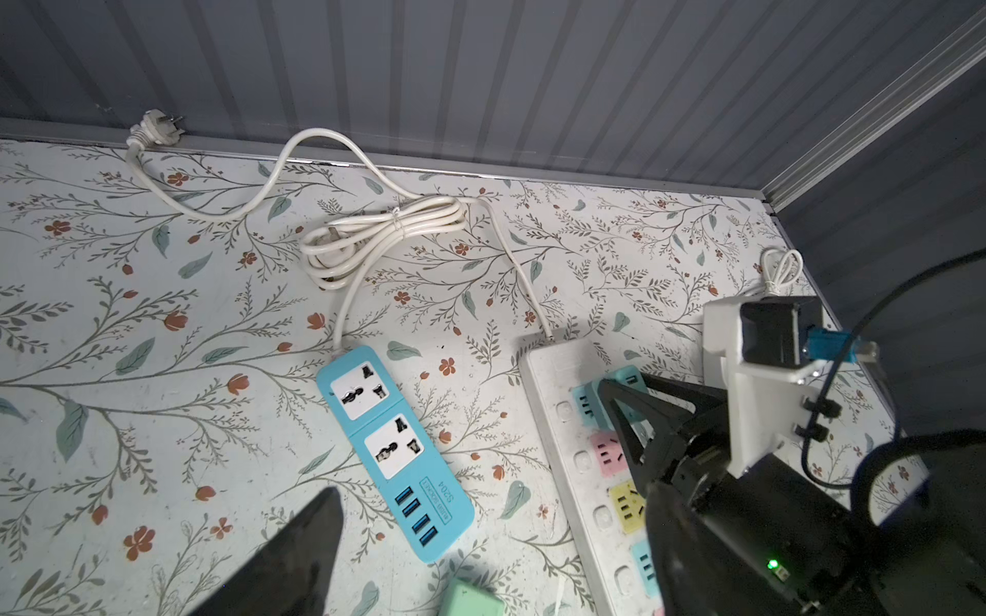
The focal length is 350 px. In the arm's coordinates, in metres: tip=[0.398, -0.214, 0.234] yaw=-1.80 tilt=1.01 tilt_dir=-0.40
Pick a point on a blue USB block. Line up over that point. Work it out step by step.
Blue USB block: at (409, 471)
Where the gripper would land: (422, 517)
Offset right in the image ≈ -0.013 m
Offset up in the image ≈ 0.029 m
Image right, in the arm's axes = (cos(yaw), sin(yaw)) = (cos(-1.80), sin(-1.80)) = (-0.227, -0.974)
Image up, in the arm's axes = (-sin(yaw), cos(yaw)) = (0.974, -0.227)
Move = offset right × image right + offset up × image up = -0.013 × (-0.227, -0.974) + 0.029 × (0.974, -0.227) = (0.031, 0.006) m
Target = tip + move = (0.398, -0.214) + (0.031, 0.006) = (0.429, -0.208) m
Distance to move = √(0.031² + 0.006²) = 0.032 m
Already lined up (within 0.02 m)? 0.032 ≥ 0.02, so no
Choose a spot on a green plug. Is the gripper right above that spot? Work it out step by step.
Green plug: at (467, 593)
Where the gripper would land: (422, 517)
Offset right in the image ≈ 0.036 m
Offset up in the image ≈ -0.044 m
Image right, in the arm's axes = (cos(yaw), sin(yaw)) = (cos(-1.80), sin(-1.80)) = (-0.227, -0.974)
Image up, in the arm's axes = (-sin(yaw), cos(yaw)) = (0.974, -0.227)
Move = offset right × image right + offset up × image up = 0.036 × (-0.227, -0.974) + (-0.044) × (0.974, -0.227) = (-0.051, -0.025) m
Target = tip + move = (0.398, -0.214) + (-0.051, -0.025) = (0.347, -0.239) m
Distance to move = √((-0.051)² + (-0.025)²) = 0.057 m
Lined up (within 0.02 m)? 0.057 ≥ 0.02, so no
